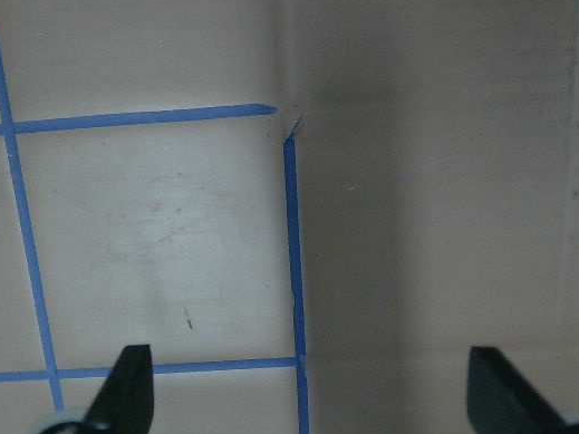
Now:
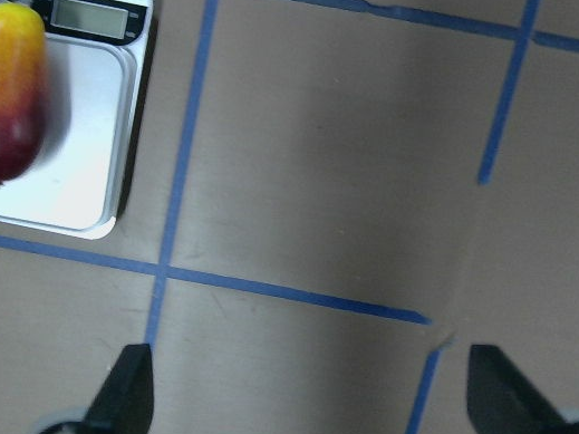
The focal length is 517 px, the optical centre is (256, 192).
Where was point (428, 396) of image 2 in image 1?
[296, 184]
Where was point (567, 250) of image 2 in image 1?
[387, 0]
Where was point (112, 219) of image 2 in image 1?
out of view
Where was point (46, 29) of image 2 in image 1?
out of view
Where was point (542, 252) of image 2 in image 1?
[363, 9]
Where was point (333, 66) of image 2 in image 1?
out of view
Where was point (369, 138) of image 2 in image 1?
out of view
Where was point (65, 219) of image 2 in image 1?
out of view
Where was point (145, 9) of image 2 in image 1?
out of view
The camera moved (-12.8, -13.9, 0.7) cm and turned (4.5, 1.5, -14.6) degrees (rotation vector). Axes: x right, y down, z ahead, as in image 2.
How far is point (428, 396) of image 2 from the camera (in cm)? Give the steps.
Match in image 1: (296, 184)
Lens distortion: small
Without the rotation = (296, 184) rotated by (-4.5, -1.5, 14.6) degrees = (278, 233)
Shift in y = 233 - 396 = -163 px
Pixels from centre = 233 - 192 = 41 px
Depth = (focal length * move down - pixels from centre * move ahead) / shift = (517 * (-13.9) - 41 * 0.7) / (-163) = (-7186.3 - 28.7) / (-163) = -7215 / (-163) = 44.3 cm
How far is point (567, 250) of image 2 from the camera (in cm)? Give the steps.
Match in image 1: (387, 0)
Lens distortion: small
Without the rotation = (387, 0) rotated by (-4.5, -1.5, 14.6) degrees = (408, 82)
Shift in y = 82 - 250 = -168 px
Pixels from centre = 82 - 192 = -110 px
Depth = (focal length * move down - pixels from centre * move ahead) / shift = (517 * (-13.9) - (-110) * 0.7) / (-168) = (-7186.3 - (-77)) / (-168) = -7109.3 / (-168) = 42.3 cm
